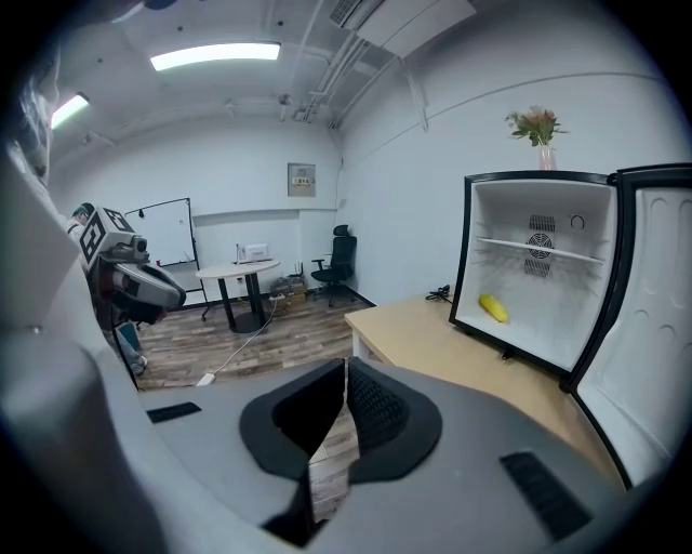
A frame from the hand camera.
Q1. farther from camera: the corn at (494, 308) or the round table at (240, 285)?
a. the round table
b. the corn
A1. a. the round table

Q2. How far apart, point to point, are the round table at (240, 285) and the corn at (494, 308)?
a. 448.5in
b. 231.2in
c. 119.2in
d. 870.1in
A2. c. 119.2in

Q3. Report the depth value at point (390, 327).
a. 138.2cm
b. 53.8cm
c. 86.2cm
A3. b. 53.8cm

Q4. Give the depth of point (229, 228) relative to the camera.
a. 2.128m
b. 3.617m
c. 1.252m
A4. a. 2.128m

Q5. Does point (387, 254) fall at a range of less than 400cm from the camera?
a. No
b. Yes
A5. b. Yes

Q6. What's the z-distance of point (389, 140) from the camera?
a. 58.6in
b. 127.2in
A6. a. 58.6in

